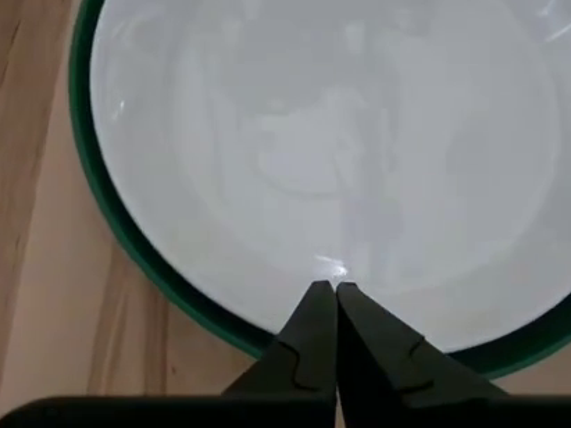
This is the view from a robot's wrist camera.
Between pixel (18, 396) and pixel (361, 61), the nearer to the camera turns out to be pixel (18, 396).
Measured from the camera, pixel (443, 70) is 20 cm away.
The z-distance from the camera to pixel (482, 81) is 20 cm.
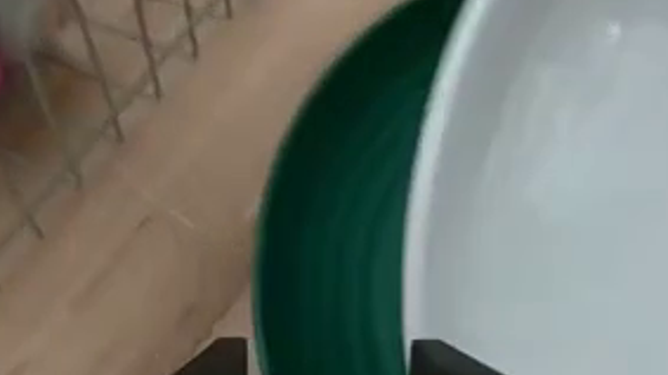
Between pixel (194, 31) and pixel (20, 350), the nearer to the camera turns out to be pixel (20, 350).
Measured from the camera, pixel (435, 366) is 9 cm away.
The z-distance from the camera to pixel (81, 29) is 40 cm.
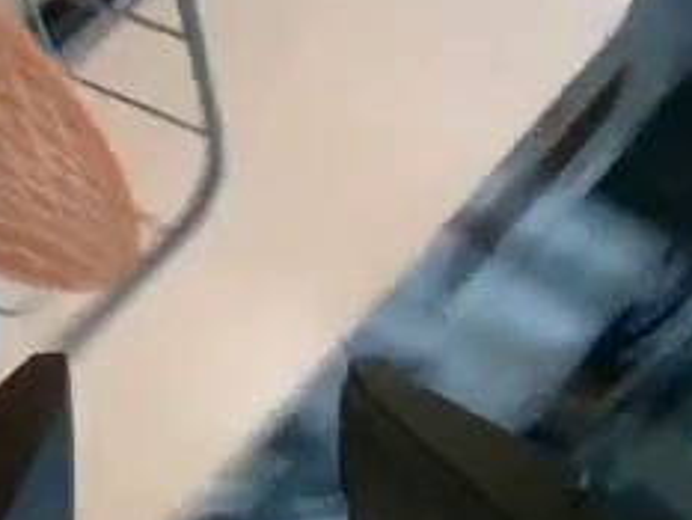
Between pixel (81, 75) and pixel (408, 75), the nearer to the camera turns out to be pixel (81, 75).
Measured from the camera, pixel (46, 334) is 64 cm away.
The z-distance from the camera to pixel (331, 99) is 84 cm.
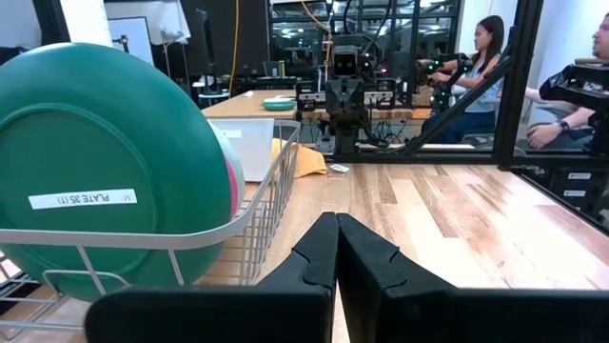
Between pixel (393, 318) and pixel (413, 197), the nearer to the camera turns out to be pixel (393, 318).
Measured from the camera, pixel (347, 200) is 49 cm away.
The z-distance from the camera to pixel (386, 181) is 56 cm.
